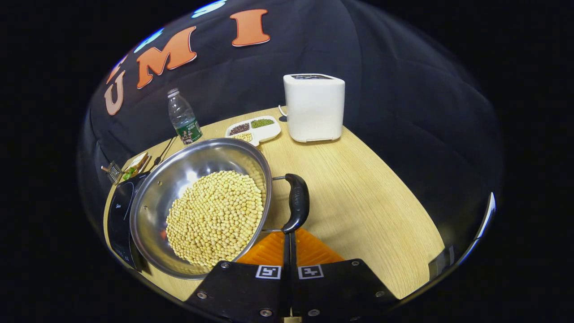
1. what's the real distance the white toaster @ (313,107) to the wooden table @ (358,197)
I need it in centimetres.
approximately 19.6 centimetres
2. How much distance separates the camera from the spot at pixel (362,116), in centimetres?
approximately 63.2 centimetres
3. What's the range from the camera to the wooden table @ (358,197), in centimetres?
approximately 19.5 centimetres
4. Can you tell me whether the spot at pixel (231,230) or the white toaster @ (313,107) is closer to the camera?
the spot at pixel (231,230)
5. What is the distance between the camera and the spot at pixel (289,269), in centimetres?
approximately 7.0 centimetres
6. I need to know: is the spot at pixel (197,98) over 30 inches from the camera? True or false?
false
